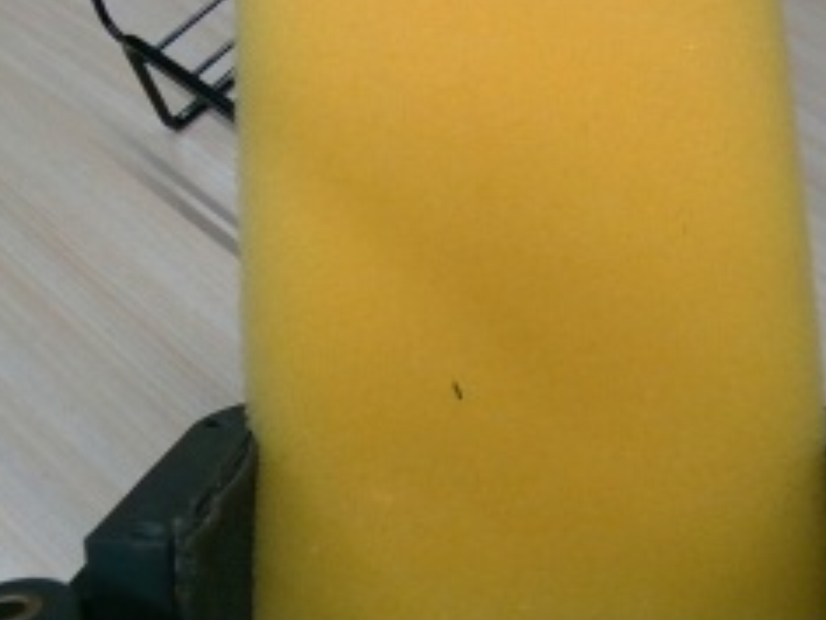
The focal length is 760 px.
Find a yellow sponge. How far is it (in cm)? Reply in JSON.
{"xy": [533, 366], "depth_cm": 8.7}
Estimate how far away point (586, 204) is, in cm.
8.8
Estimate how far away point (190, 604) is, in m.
0.068
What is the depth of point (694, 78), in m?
0.090
